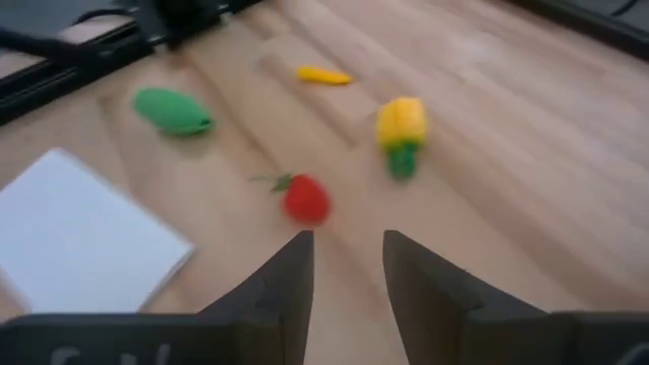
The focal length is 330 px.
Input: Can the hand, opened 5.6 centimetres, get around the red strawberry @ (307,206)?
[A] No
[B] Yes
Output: B
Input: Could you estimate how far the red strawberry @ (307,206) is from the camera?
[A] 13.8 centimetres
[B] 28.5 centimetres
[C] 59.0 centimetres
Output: B
